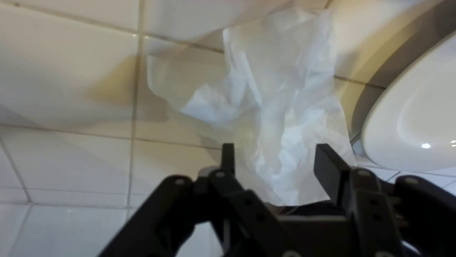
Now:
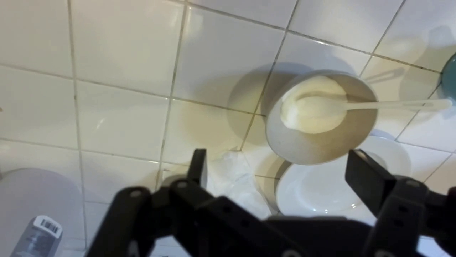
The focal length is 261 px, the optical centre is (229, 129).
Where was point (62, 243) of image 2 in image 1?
out of view
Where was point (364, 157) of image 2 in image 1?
on the gripper
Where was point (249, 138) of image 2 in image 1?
out of view
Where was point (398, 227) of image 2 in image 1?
on the gripper
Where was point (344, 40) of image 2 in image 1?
out of view
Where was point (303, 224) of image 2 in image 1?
on the gripper
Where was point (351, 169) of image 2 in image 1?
on the gripper
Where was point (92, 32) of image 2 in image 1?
out of view
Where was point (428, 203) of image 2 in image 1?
on the gripper
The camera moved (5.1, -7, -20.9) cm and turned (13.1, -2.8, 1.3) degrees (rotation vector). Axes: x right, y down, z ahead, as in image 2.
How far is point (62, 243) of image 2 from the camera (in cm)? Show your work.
Same point in image 1: out of view, so can't triangulate
Estimated depth ≈ 36.0 cm
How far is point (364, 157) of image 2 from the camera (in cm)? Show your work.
Same point in image 1: it moves with the camera, so can't triangulate
Estimated depth ≈ 14.3 cm
